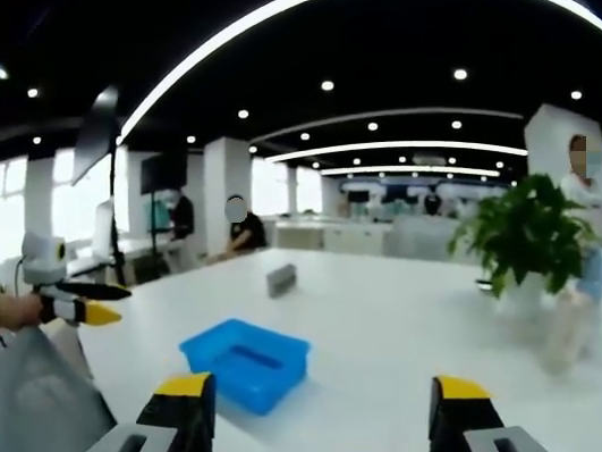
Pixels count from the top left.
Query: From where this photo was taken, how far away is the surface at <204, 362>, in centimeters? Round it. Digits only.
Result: 27
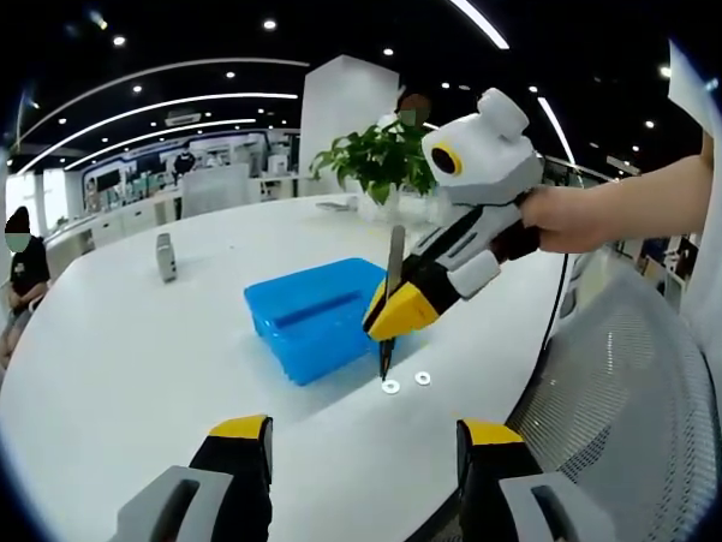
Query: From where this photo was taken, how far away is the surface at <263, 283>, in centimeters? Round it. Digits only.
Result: 27
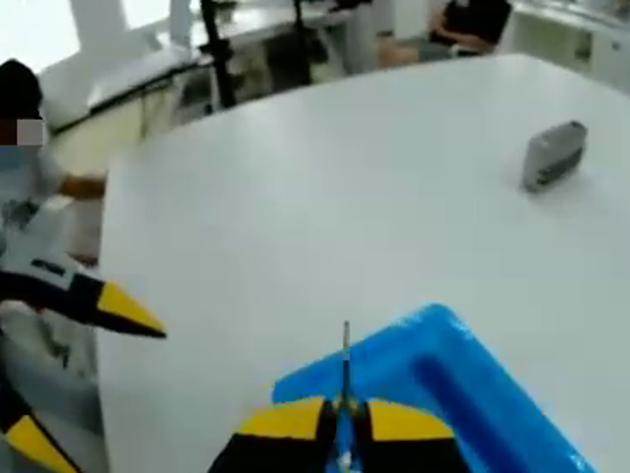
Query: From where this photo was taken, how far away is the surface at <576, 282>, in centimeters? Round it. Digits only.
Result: 27
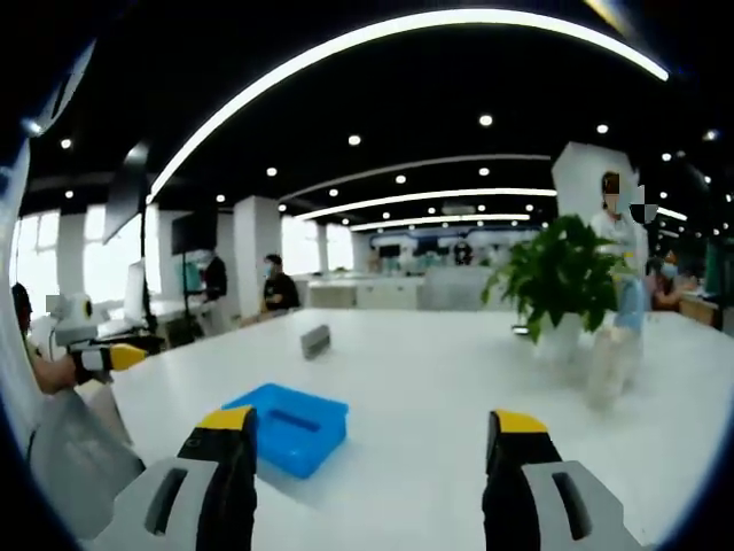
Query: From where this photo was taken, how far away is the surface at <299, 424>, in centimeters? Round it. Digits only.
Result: 33
